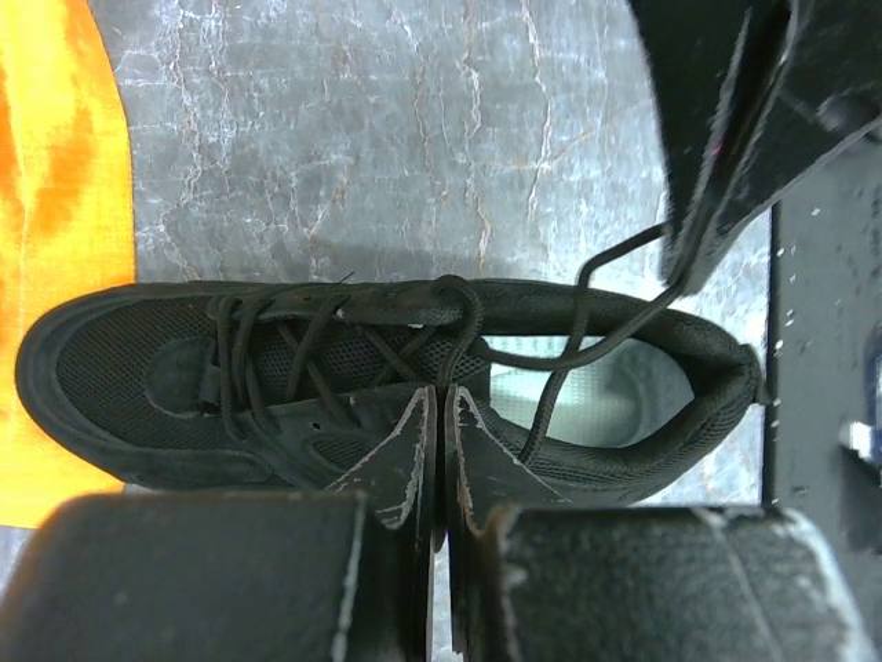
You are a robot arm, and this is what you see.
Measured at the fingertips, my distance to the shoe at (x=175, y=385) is 106 mm.
